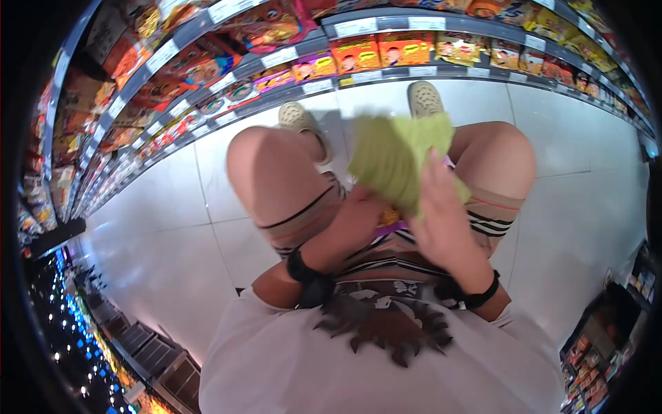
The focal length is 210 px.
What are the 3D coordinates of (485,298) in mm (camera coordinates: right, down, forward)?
(243, 148, 272)

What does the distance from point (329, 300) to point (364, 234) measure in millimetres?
132

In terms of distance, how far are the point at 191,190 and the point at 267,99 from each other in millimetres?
719

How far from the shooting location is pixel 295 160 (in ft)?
1.28

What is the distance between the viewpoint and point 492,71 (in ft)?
1.58

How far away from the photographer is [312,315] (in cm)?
27.5

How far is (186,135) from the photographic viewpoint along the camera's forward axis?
2.361 feet

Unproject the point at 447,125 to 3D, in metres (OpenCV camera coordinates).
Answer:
(0.154, -0.122, 0.260)

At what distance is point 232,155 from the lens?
32.5 cm

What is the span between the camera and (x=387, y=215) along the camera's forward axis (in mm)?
285

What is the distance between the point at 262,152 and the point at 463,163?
36.4 cm

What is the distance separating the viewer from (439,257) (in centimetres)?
26.4

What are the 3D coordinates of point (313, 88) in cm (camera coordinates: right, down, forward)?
(-9.1, -40.5, 61.9)

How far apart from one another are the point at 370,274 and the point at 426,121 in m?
0.29

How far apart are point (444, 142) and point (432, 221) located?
11.3 cm

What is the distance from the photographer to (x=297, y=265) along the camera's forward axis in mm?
309

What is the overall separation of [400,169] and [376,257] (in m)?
0.26

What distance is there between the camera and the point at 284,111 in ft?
2.44
